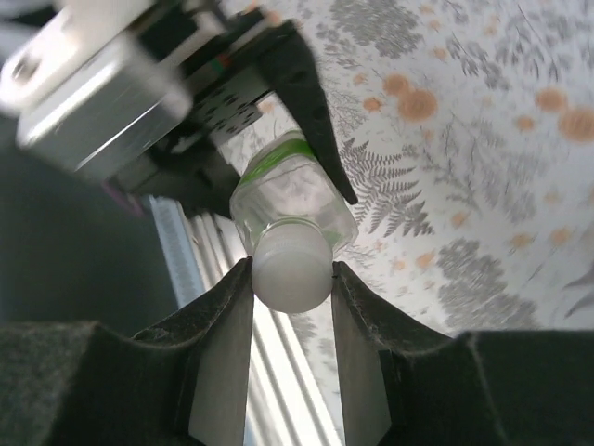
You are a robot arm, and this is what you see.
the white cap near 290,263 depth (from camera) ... 5.2 inches
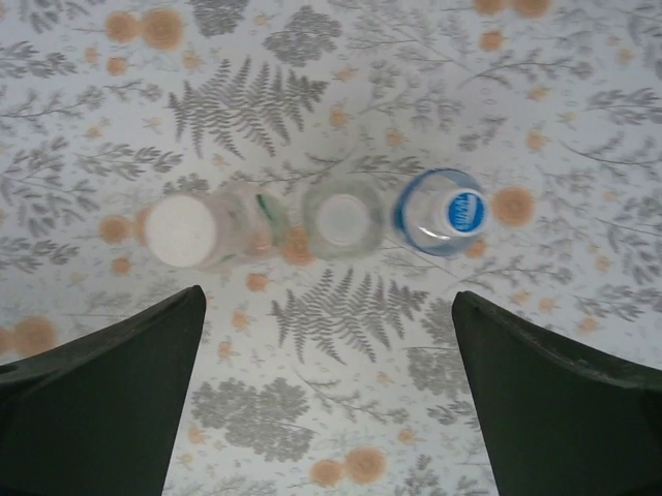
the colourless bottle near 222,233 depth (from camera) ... 8.5 inches
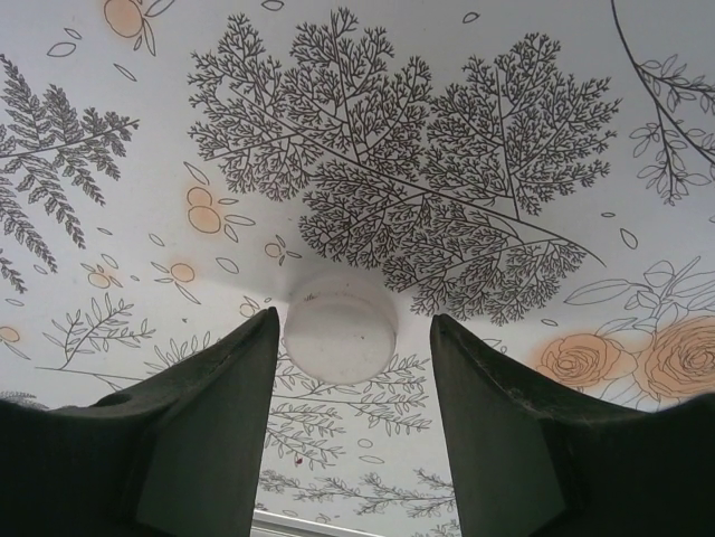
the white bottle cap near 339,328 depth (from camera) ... 5.5 inches
